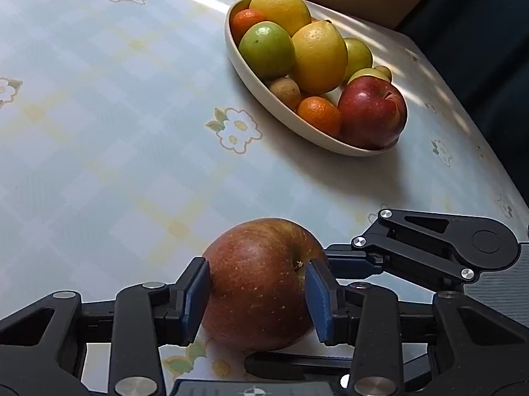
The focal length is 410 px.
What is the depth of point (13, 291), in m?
0.15
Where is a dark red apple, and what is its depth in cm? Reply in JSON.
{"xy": [260, 285], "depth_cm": 14.9}
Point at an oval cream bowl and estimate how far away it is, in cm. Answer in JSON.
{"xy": [263, 93], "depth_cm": 29.3}
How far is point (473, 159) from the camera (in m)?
0.53
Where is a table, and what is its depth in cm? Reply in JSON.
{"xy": [18, 109], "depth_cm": 20.1}
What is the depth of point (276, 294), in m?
0.15
